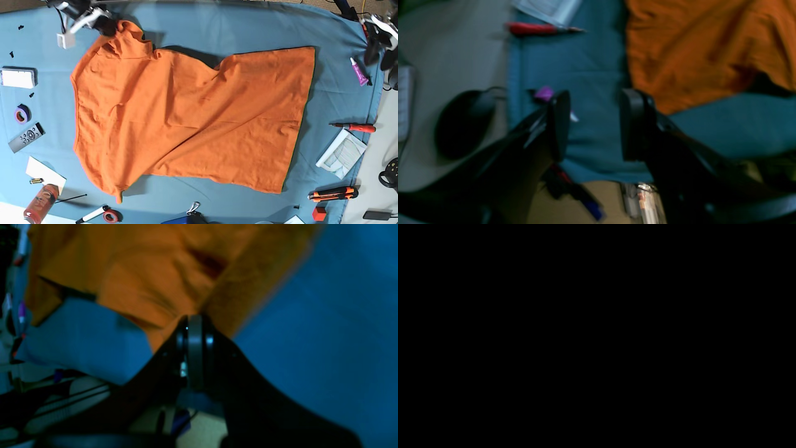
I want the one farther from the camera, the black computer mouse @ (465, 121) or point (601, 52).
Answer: Point (601, 52) sits farther back.
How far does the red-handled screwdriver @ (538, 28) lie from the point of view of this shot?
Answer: It's 30.0 centimeters away.
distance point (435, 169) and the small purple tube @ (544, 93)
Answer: Close to 20.3 centimeters.
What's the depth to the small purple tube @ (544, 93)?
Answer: Around 27.9 centimeters.
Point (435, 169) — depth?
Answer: That's 25.6 centimeters.
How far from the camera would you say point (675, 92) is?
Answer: 30.0 centimeters from the camera.
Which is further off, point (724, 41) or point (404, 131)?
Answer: I think point (724, 41).
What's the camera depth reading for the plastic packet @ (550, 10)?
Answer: It's roughly 31.6 centimeters from the lens.
